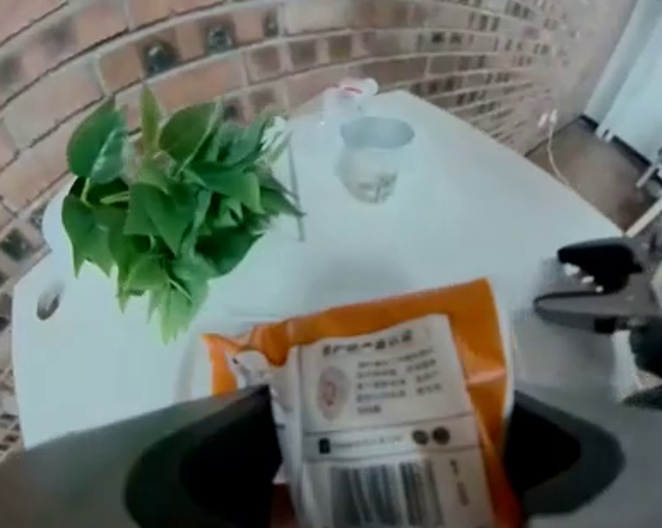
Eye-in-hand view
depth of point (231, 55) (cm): 26.0
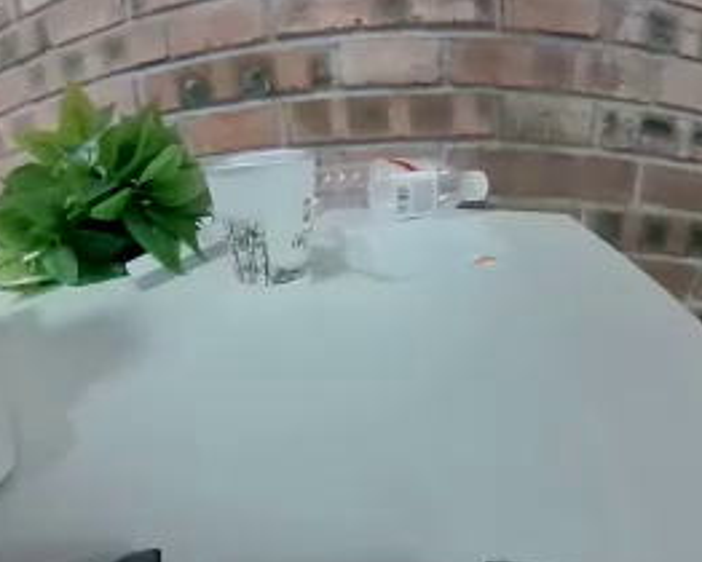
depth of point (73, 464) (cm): 13.0
